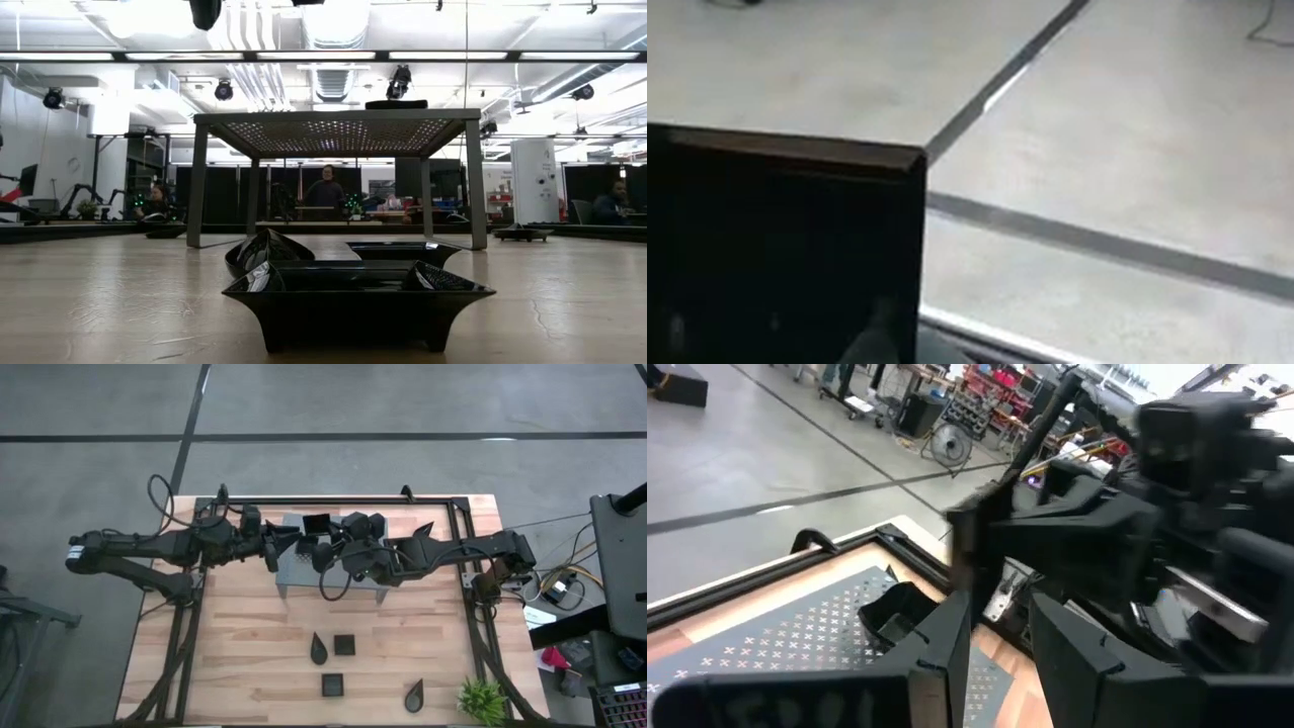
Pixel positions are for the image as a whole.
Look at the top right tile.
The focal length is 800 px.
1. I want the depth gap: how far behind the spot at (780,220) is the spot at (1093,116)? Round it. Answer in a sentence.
The spot at (1093,116) is 8ft farther back.
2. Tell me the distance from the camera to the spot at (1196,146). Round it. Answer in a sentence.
It's about 8ft away.
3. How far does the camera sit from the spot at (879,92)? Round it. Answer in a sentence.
I'd say 9ft.
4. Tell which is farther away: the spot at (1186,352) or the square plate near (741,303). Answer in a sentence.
It would be the spot at (1186,352).
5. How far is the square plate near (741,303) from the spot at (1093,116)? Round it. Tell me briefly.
Best guess: 8ft.
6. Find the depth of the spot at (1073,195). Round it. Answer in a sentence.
The depth is 7ft.
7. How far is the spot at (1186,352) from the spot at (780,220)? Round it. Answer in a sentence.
They're about 6ft apart.
